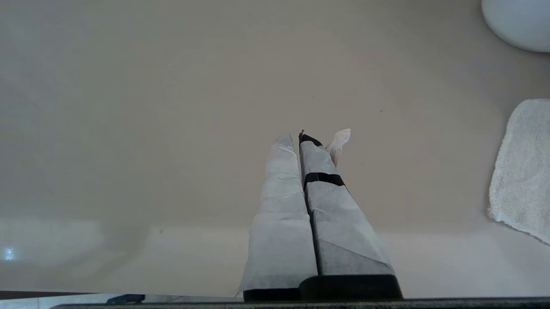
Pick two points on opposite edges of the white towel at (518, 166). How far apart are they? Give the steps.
Actual span ≈ 12.0 cm
Opposite edges: (518, 105), (518, 230)
Span in the image = 230 - 105 = 125 px
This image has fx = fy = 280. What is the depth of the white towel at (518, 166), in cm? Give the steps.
Distance = focal length × actual span / span in the image = 280 × 12.0 / 125 = 26.9 cm
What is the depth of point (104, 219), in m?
0.238
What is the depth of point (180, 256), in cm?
23.2
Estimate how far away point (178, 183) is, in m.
0.247
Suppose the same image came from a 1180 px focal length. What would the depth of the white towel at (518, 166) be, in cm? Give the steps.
Distance = focal length × actual span / span in the image = 1180 × 12.0 / 125 = 113.3 cm
